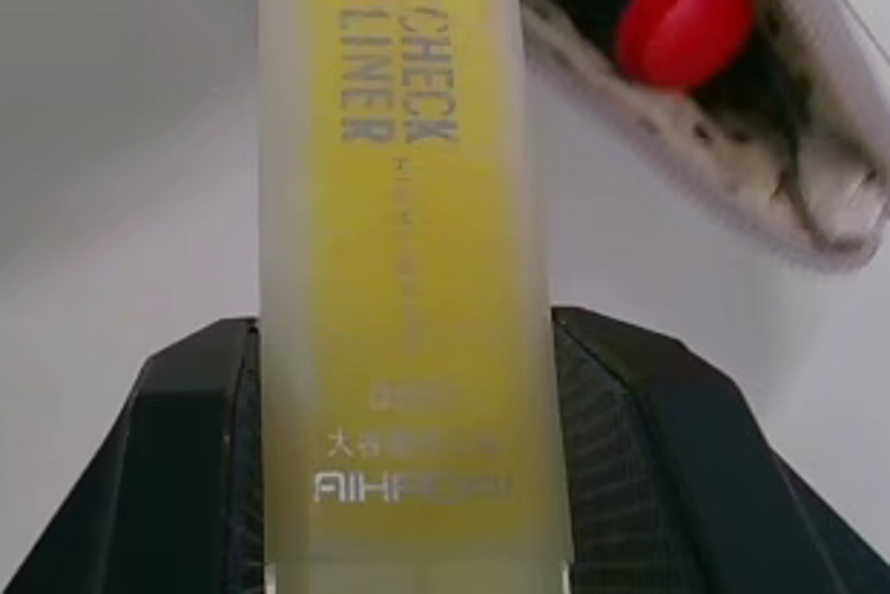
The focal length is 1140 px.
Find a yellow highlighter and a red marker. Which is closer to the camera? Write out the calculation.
Yellow highlighter: at (403, 136), depth ~ 9.5 cm
Red marker: at (684, 18), depth ~ 13.8 cm
Comparison: 9.5 < 13.8
Closer to the camera: yellow highlighter
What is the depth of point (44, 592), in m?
0.066
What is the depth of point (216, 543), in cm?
6.7
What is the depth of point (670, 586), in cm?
6.6
